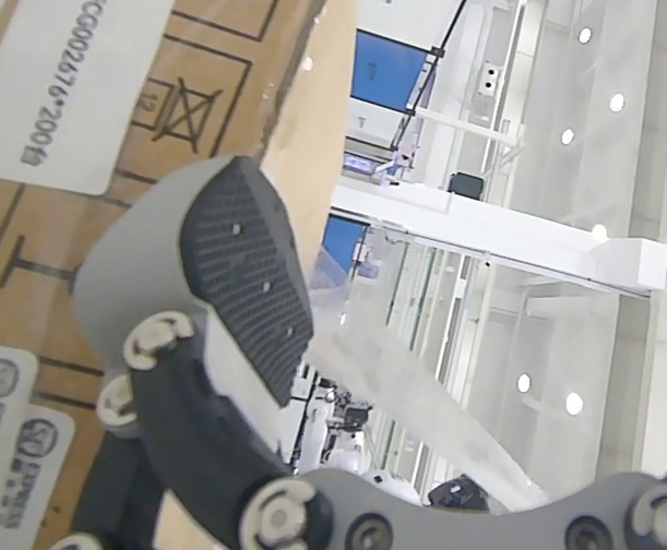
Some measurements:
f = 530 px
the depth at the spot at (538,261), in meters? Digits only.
5.351

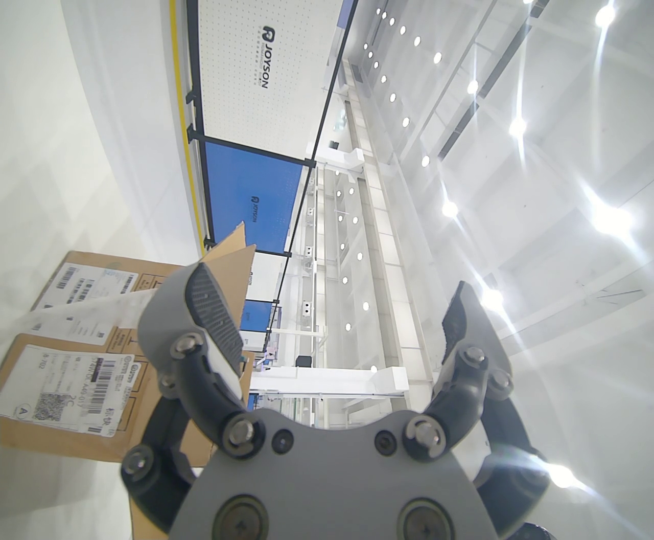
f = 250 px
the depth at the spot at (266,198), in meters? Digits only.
2.728

